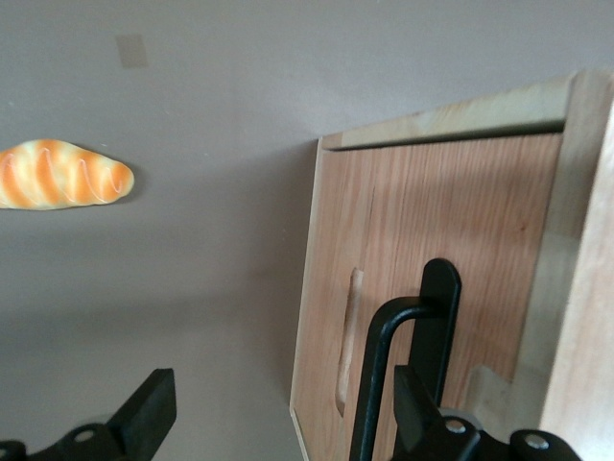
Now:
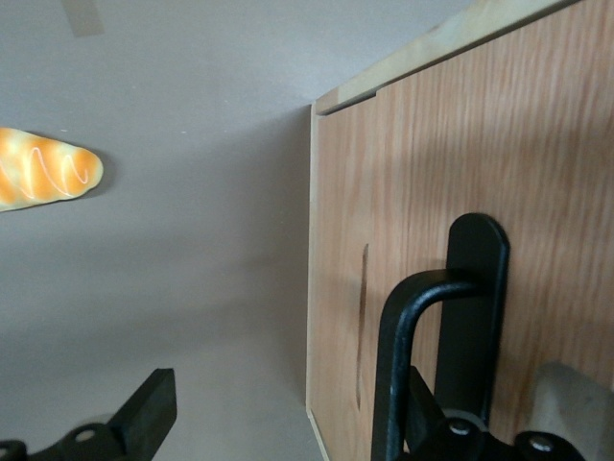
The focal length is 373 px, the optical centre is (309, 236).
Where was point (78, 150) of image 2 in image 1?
[115, 163]
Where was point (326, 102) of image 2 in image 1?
[331, 142]
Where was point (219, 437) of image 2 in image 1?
[208, 427]
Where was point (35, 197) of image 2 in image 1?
[75, 201]
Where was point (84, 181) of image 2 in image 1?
[118, 190]
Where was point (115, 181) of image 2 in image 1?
[143, 191]
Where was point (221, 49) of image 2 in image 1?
[245, 86]
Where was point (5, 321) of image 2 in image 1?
[33, 305]
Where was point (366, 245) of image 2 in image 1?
[354, 268]
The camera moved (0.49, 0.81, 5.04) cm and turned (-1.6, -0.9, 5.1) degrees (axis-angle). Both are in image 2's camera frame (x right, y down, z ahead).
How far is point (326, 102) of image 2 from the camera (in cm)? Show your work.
In image 1: (331, 142)
Lens distortion: small
Without the rotation = (331, 142) rotated by (1.6, 0.9, -5.1) degrees = (328, 129)
Parallax in y = 129 - 102 = 27 px
Pixels from centre = 129 - 236 = -107 px
Depth = (focal length * move down - pixels from centre * move ahead) / parallax = (373 * 0.81 - (-107) * 5.04) / 27 = (302.13 - (-539.28)) / 27 = 841.41 / 27 = 31.2 cm
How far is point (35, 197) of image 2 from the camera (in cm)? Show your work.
In image 1: (75, 201)
Lens distortion: small
Without the rotation = (75, 201) rotated by (1.6, 0.9, -5.1) degrees = (80, 211)
Parallax in x = 80 - 35 = 45 px
Pixels from centre = 80 - 309 = -229 px
Depth = (focal length * move right - pixels from centre * move ahead) / parallax = (373 * 0.49 - (-229) * 5.04) / 45 = (182.77 - (-1154.16)) / 45 = 1336.93 / 45 = 29.7 cm
